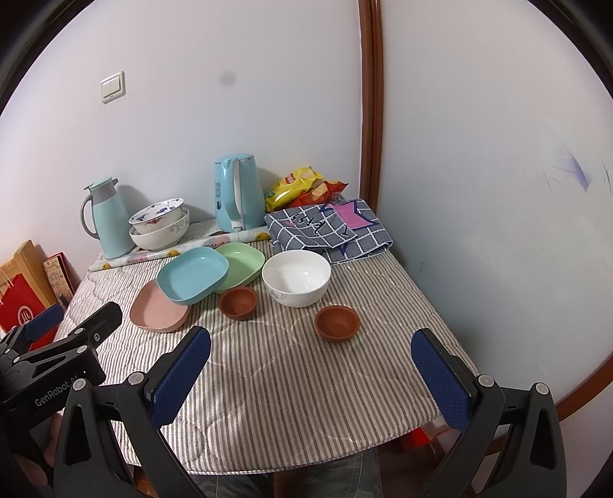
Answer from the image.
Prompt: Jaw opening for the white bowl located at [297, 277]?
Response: Maybe 118mm.

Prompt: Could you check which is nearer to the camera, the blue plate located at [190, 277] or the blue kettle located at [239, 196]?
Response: The blue plate, I think.

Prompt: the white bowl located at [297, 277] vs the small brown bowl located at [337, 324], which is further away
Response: It's the white bowl.

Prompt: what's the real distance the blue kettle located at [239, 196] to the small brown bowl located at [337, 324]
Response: They're about 392mm apart.

